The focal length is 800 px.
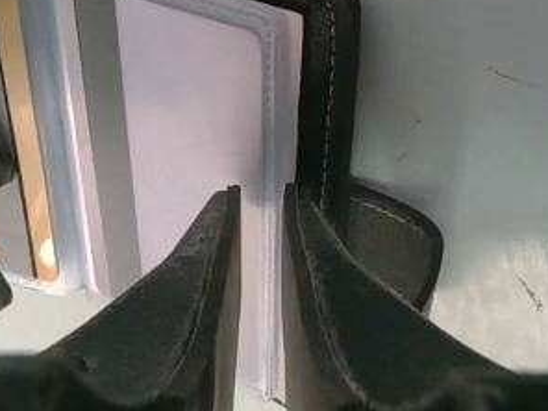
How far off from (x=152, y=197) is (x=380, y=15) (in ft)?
0.210

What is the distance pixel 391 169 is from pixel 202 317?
0.226ft

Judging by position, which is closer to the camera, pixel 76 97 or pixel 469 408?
pixel 469 408

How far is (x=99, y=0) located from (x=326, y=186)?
0.058m

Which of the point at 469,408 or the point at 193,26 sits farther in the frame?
the point at 193,26

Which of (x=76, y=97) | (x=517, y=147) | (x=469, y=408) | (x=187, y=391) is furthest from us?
(x=76, y=97)

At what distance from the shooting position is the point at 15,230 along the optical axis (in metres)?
0.198

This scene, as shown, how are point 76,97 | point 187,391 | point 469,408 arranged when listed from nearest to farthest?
point 469,408, point 187,391, point 76,97

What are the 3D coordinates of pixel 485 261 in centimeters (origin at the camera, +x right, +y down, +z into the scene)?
(3.8, 1.0, 14.7)

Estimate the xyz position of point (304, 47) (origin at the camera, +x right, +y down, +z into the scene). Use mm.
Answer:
(5, -28, 139)

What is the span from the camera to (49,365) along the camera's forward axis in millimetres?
35

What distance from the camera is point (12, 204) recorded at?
19.3 cm

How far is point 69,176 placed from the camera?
179 mm

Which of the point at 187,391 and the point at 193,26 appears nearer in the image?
the point at 187,391

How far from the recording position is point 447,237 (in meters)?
0.149

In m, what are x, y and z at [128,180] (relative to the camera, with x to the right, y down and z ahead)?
(-0.031, -0.006, 0.170)

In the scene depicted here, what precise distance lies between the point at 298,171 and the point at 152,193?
37 millimetres

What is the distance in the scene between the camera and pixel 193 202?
0.538 feet

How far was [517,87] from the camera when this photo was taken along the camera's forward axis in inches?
5.00

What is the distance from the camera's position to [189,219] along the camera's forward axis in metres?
0.167

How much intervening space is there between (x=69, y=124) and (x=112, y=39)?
2.5cm

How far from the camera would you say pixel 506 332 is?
15.2cm

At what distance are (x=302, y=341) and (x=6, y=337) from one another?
0.695 feet
